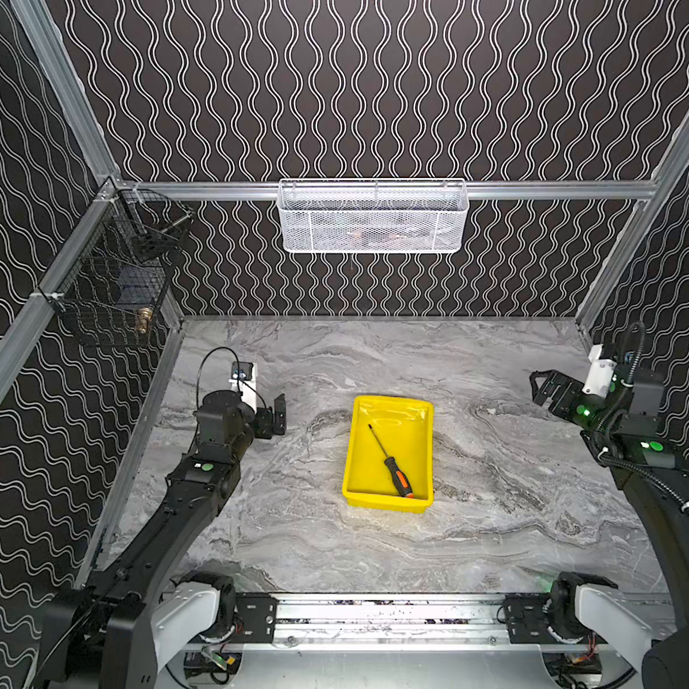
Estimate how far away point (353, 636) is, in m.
0.75
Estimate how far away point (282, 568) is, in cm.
81.9
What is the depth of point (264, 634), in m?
0.74
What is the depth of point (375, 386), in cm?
109.0
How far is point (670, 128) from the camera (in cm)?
86.8
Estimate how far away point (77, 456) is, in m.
0.84
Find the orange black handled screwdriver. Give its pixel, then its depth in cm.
(401, 480), 89.4 cm
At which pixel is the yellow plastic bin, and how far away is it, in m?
(405, 428), 1.007 m
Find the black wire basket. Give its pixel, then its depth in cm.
(116, 290), 93.8 cm
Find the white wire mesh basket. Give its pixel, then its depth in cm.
(371, 216), 61.7 cm
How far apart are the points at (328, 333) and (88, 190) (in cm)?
63.3
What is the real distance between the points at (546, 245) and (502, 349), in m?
0.29
